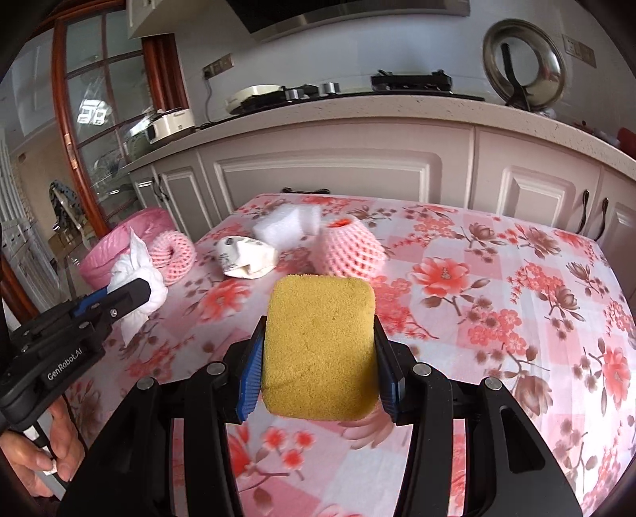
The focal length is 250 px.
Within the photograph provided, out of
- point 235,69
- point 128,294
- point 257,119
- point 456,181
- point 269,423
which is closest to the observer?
point 128,294

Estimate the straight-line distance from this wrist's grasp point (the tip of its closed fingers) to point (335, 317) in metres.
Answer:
0.027

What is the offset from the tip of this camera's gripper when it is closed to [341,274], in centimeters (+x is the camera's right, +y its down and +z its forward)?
(2.1, -2.5, 13.1)

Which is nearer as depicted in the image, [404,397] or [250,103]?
[404,397]

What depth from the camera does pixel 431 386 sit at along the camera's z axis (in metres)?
0.067

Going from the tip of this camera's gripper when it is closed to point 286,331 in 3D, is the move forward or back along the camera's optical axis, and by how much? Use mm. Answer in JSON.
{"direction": "back", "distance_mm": 27}

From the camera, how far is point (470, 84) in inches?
23.30

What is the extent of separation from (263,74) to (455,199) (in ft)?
3.597

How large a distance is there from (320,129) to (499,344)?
1.563ft

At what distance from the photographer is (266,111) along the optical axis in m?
0.443

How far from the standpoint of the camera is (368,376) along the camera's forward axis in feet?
0.304

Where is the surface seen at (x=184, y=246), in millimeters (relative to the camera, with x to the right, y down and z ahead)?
(-210, -25, 337)

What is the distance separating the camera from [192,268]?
1.238 ft

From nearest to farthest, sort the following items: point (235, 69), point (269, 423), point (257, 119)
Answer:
point (269, 423), point (257, 119), point (235, 69)

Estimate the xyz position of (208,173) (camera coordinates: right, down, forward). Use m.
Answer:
(-0.358, -0.285, 0.689)

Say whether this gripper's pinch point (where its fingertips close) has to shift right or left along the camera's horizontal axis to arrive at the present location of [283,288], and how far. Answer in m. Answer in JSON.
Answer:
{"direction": "left", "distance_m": 0.019}

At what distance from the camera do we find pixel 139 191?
102.6cm

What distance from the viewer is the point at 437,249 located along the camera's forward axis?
318mm

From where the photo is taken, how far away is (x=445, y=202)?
431 millimetres

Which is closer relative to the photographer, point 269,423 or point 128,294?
point 128,294

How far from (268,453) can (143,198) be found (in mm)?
1385

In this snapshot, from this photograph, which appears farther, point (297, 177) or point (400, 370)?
point (297, 177)

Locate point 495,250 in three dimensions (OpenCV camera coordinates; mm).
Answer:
(255, -18, 293)

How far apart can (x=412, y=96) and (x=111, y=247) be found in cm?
72.0

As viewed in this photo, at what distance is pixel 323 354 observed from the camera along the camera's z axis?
0.097m

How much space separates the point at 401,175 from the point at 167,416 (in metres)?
0.492

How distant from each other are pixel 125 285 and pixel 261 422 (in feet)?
0.504
